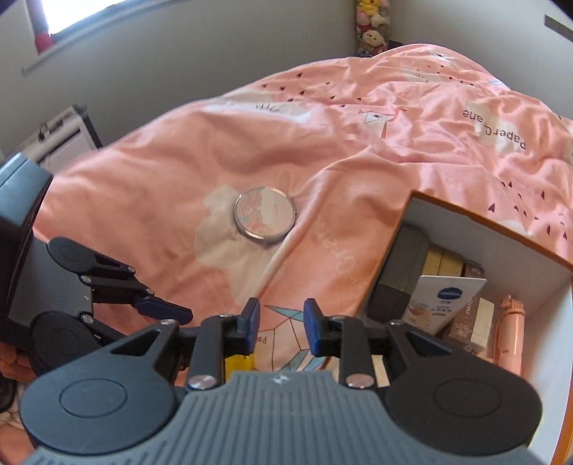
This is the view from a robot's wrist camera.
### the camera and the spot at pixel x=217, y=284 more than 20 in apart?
Nope

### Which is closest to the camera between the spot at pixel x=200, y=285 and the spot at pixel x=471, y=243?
The spot at pixel x=471, y=243, I think.

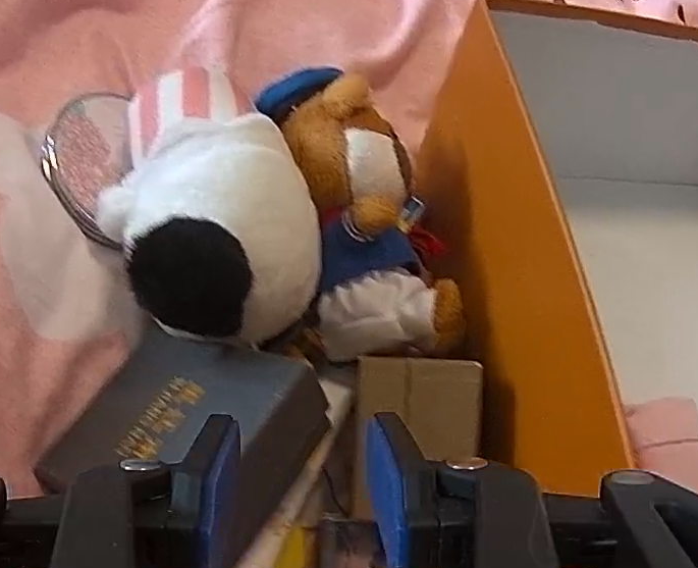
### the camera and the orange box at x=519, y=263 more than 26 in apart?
Nope

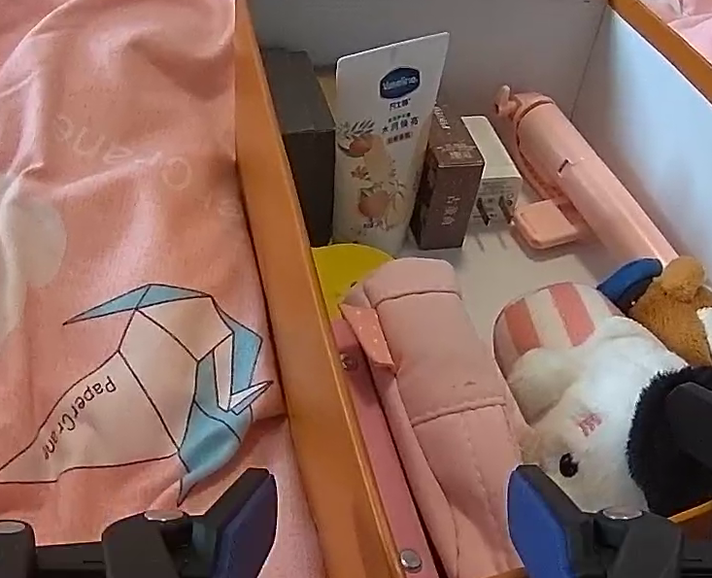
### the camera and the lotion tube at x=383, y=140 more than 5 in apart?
Yep

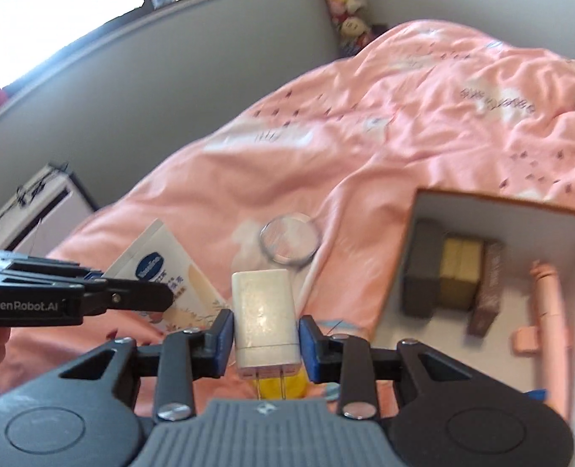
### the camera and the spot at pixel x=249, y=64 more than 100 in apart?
Nope

